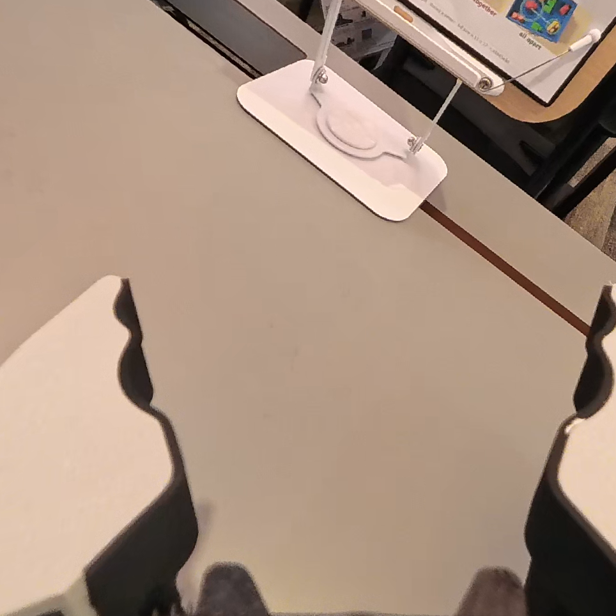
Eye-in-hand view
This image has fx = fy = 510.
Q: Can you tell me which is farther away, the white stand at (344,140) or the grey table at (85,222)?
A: The white stand.
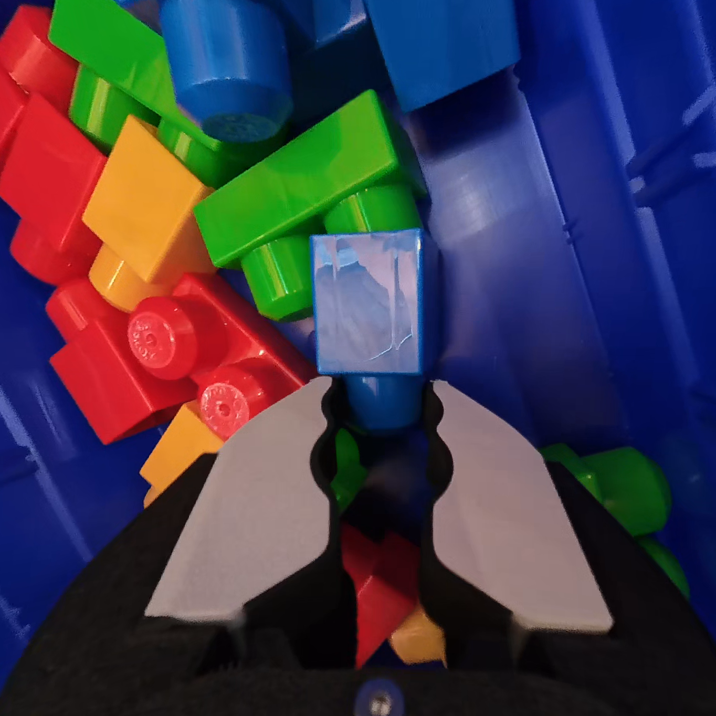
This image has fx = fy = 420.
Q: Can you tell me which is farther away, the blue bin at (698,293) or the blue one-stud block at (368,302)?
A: The blue one-stud block.
